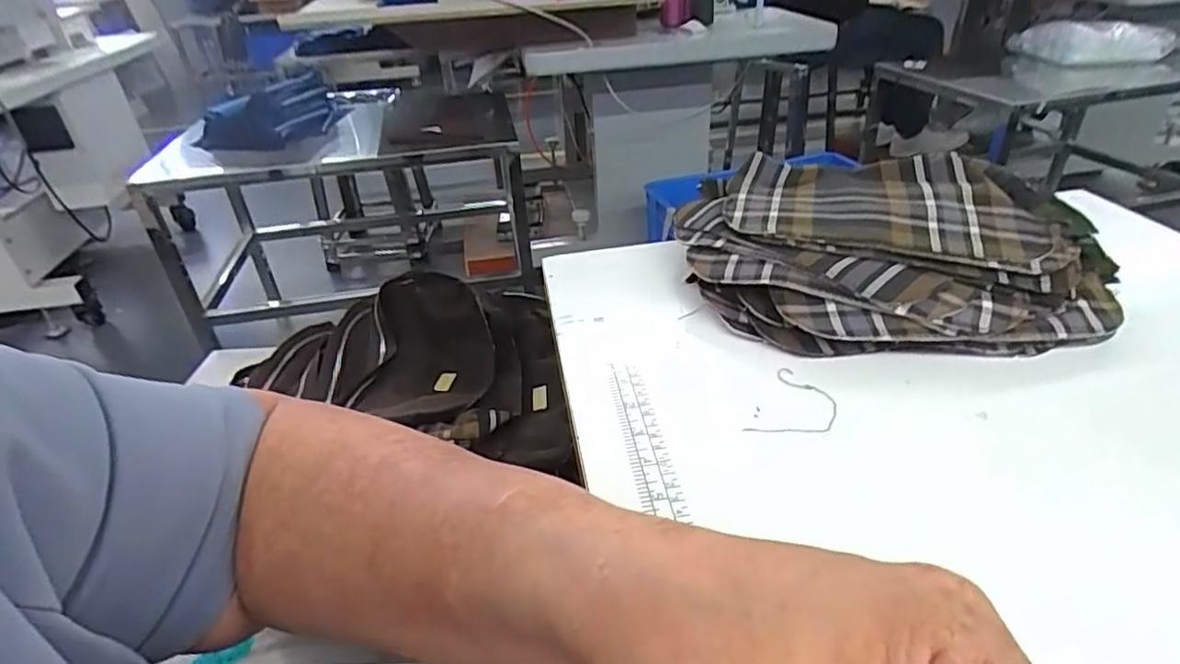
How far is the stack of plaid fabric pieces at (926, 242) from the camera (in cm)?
49.4
